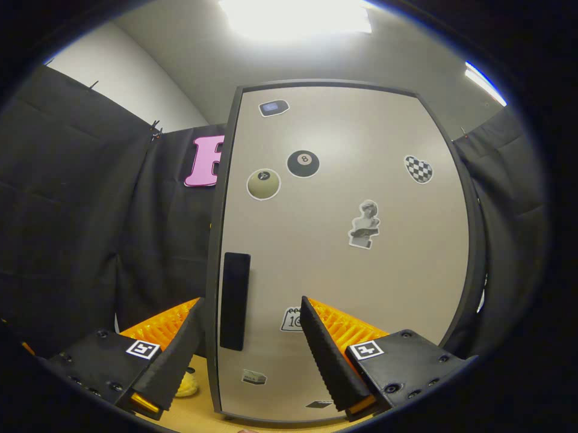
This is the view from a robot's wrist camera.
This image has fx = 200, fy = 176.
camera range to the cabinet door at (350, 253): 219 mm
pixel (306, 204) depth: 240 mm
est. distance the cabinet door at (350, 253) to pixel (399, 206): 95 mm
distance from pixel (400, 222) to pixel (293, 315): 186 mm
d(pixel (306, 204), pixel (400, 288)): 175 mm
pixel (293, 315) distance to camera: 210 mm
